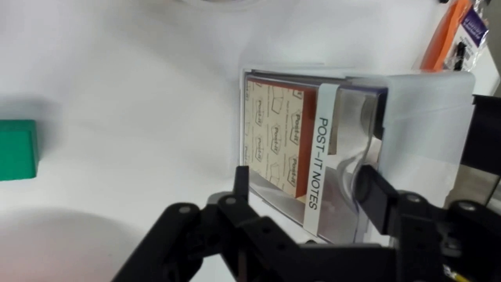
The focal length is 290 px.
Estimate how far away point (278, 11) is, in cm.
26.5
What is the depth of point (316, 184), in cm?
19.4
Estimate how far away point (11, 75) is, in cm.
18.0
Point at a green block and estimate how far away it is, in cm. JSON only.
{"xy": [17, 149], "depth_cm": 16.7}
